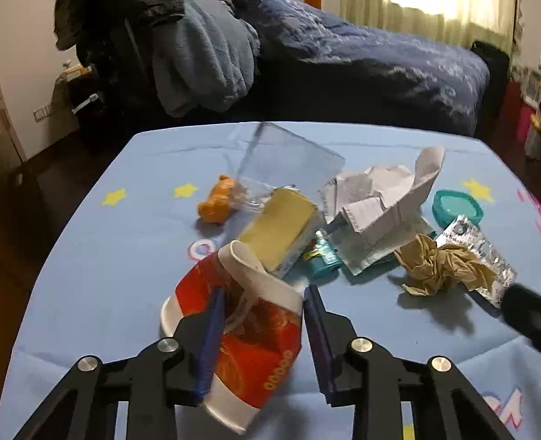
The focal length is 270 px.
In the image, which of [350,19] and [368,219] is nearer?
[368,219]

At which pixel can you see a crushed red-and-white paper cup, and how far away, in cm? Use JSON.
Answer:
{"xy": [254, 332], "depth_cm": 10.6}

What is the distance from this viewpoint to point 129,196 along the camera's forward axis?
247 mm

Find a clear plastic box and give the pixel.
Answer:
[290, 158]

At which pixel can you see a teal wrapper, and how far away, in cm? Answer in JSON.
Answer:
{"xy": [321, 258], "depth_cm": 17.6}

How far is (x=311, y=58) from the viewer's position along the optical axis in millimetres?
655

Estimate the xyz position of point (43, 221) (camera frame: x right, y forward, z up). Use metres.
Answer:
(-1.114, 1.006, -0.002)

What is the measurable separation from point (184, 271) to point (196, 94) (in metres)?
0.540

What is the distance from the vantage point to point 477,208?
0.212 meters

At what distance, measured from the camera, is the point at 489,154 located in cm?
32.5

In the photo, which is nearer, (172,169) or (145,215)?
(145,215)

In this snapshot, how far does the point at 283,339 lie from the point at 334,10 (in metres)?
3.727

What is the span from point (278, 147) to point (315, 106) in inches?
24.73

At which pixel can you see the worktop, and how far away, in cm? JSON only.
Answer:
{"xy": [98, 256], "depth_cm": 19.1}

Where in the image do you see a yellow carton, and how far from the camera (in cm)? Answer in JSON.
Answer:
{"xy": [276, 229], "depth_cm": 17.2}

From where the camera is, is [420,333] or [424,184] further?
[424,184]

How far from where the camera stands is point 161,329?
0.149 meters

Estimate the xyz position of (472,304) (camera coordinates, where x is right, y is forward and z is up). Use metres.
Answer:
(0.148, 0.152, -0.060)

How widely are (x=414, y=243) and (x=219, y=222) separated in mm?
146

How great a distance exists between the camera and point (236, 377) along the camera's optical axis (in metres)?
0.096

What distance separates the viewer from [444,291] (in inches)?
6.39

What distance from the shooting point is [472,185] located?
25.9 centimetres
